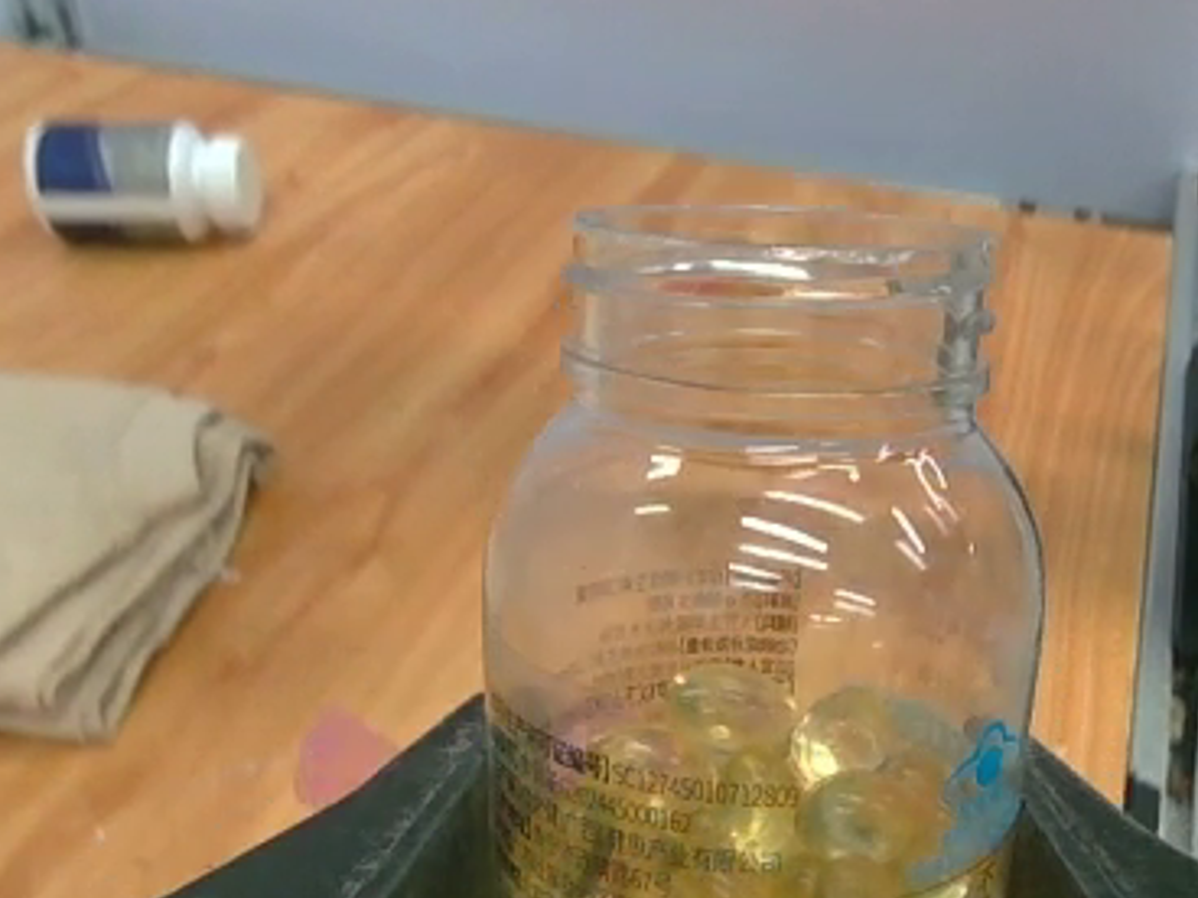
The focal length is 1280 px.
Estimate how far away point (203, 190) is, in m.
0.55
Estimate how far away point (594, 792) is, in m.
0.10
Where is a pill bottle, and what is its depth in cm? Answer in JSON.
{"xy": [760, 619], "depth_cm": 10.1}
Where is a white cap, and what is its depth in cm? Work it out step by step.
Location: (226, 164)
Edges: (218, 139), (236, 231)
Apparent size = √((236 - 218)² + (231 - 139)²) = 94 px
Real size ≈ 3.9 cm
Depth = focal length · real size / apparent size = 1280 · 3.9 / 94 = 53.1 cm
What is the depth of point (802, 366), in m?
0.10
